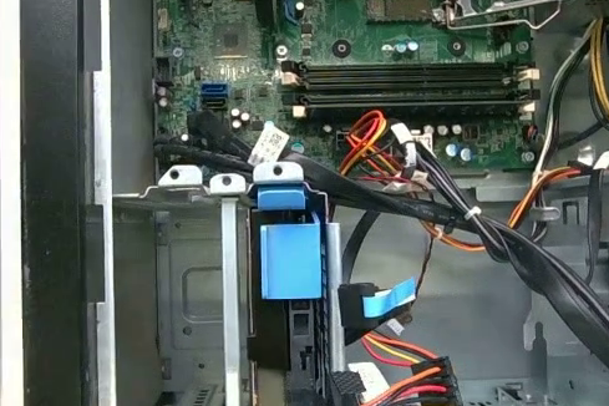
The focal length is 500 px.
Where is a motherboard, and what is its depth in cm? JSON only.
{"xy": [300, 6], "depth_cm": 30.7}
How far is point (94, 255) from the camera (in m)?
0.160
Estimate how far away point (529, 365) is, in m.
0.330
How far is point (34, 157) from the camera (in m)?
0.155
